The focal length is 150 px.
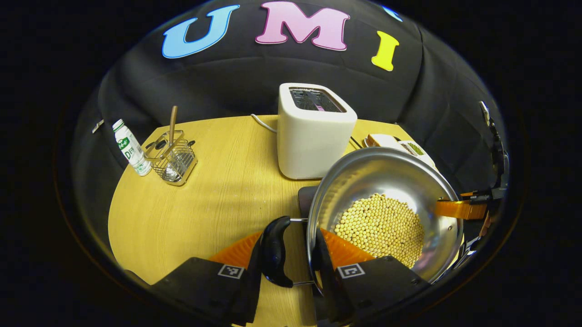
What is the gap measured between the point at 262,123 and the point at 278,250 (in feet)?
1.436

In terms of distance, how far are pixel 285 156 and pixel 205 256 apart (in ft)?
0.848

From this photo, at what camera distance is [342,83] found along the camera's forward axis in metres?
0.519

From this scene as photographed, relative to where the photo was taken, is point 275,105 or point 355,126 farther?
point 275,105

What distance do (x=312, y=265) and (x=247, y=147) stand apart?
1.156 feet

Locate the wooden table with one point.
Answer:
(213, 200)

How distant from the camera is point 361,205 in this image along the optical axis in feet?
0.683

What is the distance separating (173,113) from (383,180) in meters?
0.478

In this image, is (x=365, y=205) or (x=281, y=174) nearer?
(x=365, y=205)

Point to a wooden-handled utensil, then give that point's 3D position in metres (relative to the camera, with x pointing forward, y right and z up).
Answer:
[173,121], at (0.247, -0.280, 0.122)

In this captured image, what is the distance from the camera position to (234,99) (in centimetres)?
51.8

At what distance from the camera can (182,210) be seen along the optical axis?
0.756 feet

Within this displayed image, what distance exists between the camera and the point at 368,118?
2.259ft

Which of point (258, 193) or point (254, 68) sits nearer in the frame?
point (258, 193)

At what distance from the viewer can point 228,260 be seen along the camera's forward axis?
74mm

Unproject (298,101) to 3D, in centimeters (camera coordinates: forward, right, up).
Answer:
(29.7, 1.8, 16.8)

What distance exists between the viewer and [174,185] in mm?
265

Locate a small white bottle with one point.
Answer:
(129,148)

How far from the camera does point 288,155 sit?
254 millimetres

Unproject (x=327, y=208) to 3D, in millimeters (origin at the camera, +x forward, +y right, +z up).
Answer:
(179, 48, -62)
